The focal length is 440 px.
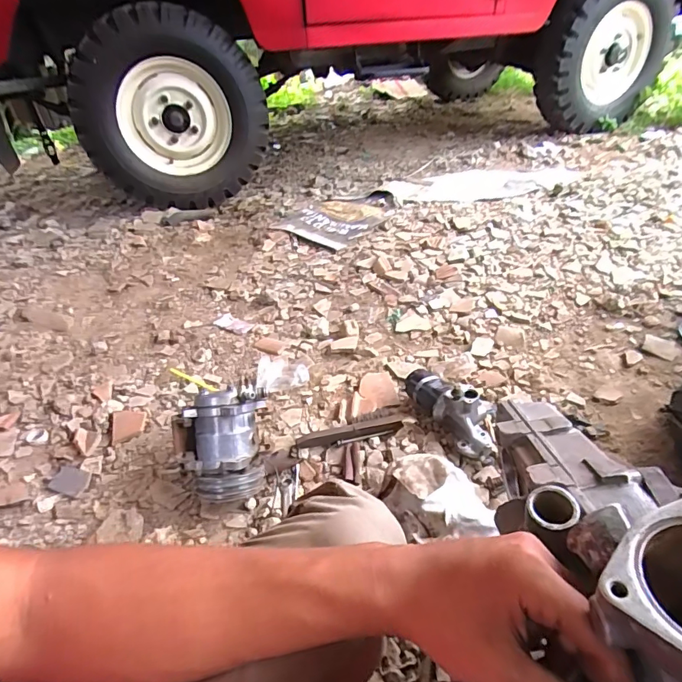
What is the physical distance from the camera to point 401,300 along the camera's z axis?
4.464 ft

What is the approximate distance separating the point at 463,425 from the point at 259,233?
123.3 centimetres

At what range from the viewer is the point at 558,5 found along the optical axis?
2.068m

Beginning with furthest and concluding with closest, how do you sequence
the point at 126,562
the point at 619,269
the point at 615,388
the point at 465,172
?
the point at 465,172 > the point at 619,269 > the point at 615,388 > the point at 126,562

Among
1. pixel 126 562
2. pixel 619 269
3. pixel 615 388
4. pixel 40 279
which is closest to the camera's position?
pixel 126 562

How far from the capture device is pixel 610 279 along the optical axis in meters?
1.343

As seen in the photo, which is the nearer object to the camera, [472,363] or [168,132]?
[472,363]

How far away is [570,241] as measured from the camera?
1.529m

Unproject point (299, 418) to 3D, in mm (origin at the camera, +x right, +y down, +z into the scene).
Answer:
(-95, 180, 1030)

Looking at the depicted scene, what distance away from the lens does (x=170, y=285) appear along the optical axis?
1.542 meters

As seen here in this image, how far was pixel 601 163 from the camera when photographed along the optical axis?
6.921ft

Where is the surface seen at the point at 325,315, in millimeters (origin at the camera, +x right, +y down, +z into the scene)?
(-47, -75, 1321)

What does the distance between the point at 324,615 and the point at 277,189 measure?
214.4 centimetres

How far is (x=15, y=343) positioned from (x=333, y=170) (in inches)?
64.16

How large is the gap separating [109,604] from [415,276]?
1294mm

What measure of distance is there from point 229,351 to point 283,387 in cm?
22.7

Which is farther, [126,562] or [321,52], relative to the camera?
[321,52]

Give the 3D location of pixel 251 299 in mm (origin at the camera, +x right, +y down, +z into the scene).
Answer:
(-293, -134, 1454)

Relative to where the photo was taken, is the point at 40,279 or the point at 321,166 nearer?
the point at 40,279

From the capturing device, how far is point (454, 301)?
132.6cm

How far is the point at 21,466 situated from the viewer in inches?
38.98

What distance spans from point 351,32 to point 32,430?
193.7 cm

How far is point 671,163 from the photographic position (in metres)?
2.001
